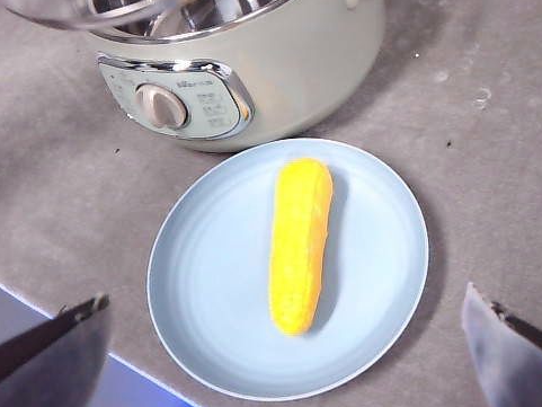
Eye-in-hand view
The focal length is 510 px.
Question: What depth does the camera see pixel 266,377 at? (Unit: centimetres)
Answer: 33.3 cm.

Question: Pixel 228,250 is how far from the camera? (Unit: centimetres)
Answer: 39.6 cm.

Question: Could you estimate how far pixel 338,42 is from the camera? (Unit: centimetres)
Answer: 37.3 cm.

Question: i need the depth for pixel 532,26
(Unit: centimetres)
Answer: 43.9 cm.

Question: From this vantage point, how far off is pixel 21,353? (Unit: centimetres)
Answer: 9.6 cm.

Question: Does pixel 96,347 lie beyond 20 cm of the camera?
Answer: No.

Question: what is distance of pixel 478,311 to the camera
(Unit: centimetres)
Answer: 12.3 cm.

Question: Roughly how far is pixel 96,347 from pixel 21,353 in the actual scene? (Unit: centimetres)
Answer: 2.4 cm.

